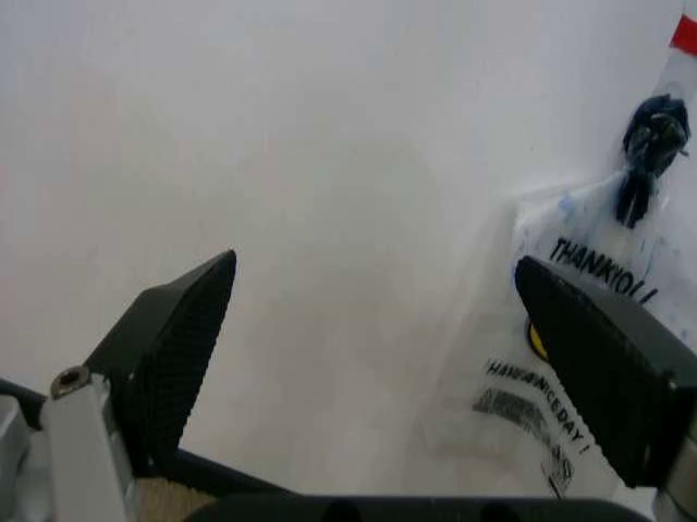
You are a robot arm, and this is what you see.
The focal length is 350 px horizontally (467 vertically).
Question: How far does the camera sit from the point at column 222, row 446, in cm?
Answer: ~56.6 centimeters

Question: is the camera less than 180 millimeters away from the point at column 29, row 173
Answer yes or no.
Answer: No

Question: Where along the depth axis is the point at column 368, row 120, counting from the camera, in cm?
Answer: ~42.3 centimeters

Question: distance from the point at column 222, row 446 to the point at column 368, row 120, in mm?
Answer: ~441 millimeters

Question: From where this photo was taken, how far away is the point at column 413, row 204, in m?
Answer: ~0.449 meters

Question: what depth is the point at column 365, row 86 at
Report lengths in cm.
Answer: ~41.2 centimeters

